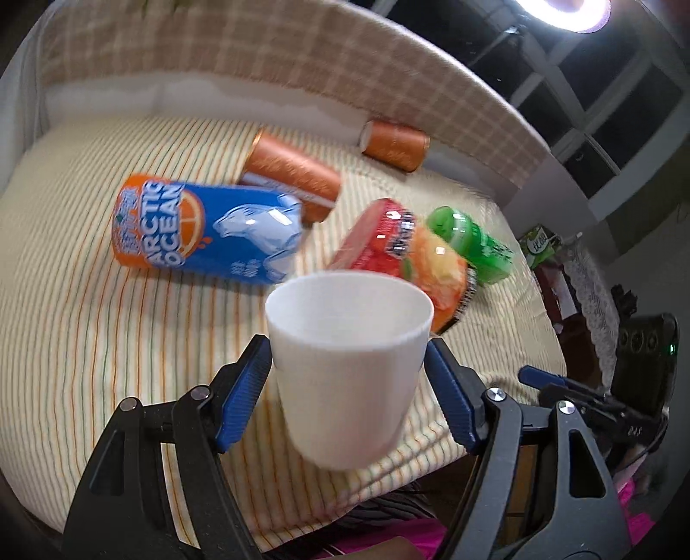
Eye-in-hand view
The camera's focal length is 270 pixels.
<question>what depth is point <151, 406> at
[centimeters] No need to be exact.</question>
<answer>7 centimeters</answer>
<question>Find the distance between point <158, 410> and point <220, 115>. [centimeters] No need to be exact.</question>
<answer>35 centimeters</answer>
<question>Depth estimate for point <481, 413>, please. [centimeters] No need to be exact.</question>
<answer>7 centimeters</answer>
